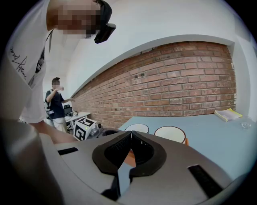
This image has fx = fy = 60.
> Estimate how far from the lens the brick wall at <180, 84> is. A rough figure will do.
0.42 metres
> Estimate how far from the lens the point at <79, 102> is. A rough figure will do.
1.71 metres
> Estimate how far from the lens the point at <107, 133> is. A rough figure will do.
0.21 metres
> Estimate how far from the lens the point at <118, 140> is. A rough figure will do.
0.07 metres
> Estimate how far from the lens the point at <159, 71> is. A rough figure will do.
0.49 metres
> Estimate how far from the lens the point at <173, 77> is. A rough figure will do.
0.44 metres
